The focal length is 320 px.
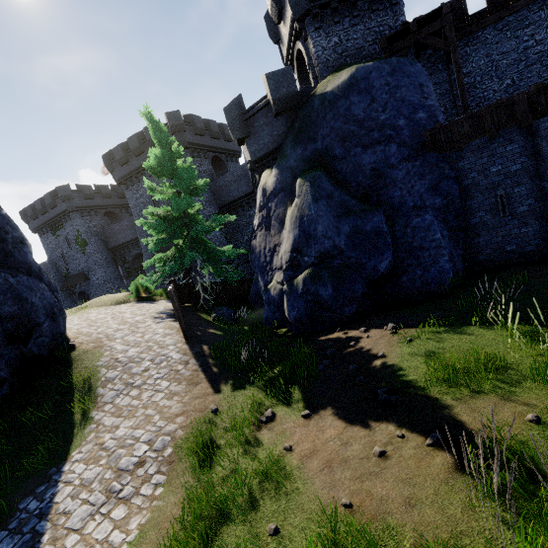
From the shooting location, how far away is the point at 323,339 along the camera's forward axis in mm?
10776

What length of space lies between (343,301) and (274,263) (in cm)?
439

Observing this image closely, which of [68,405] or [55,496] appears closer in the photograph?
[55,496]

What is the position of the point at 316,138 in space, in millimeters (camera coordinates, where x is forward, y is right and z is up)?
(14802, 1944, 6172)

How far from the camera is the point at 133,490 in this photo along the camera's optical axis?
578 centimetres

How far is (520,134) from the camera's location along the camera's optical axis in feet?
37.0

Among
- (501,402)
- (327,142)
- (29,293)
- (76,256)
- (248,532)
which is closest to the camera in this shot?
(248,532)

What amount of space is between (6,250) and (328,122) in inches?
522

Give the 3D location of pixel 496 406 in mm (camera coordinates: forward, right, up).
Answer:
(5032, 3600, -2151)

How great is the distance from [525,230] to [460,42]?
11.5 m

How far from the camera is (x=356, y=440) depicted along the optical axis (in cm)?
547

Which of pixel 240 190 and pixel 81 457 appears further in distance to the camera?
pixel 240 190

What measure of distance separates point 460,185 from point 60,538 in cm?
1522

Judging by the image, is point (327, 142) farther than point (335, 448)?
Yes

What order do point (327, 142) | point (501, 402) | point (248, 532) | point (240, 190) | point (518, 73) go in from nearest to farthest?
point (248, 532) → point (501, 402) → point (327, 142) → point (518, 73) → point (240, 190)

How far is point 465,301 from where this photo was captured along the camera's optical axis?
982cm

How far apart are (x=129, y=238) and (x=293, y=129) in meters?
32.2

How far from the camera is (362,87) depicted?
45.3 ft

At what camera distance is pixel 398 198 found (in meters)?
12.3

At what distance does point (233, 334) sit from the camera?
13134mm

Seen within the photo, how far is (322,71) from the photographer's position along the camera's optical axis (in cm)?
1676

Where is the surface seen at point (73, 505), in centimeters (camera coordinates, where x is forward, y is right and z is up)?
(586, -385, -444)

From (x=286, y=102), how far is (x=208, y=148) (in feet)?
64.4
